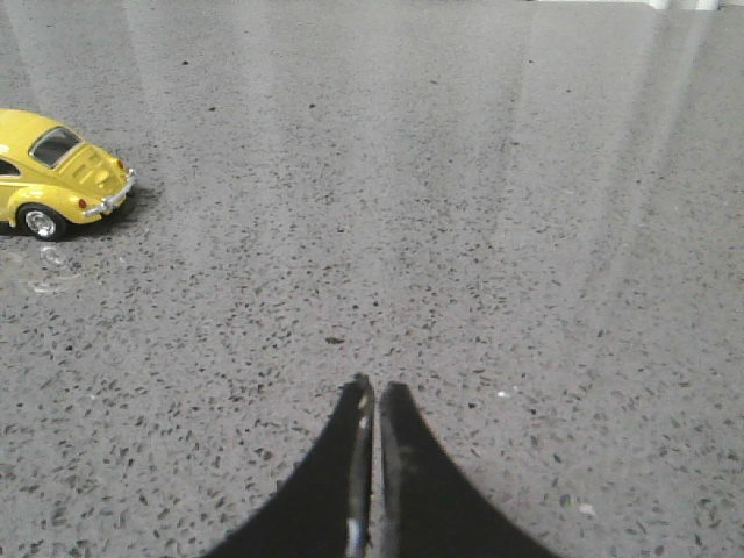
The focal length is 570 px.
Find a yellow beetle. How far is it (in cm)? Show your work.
Pixel: (61, 180)
Endpoints: (25, 229), (73, 133)
Span in pixels = sqrt((73 - 25)**2 + (229 - 133)**2) = 107 px
Physical span ~ 4.4 cm
Depth = focal length * physical span / span in pixels = 570 * 4.4 / 107 = 23.4 cm
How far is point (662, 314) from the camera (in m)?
0.204
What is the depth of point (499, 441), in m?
0.160
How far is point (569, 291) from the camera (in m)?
0.213
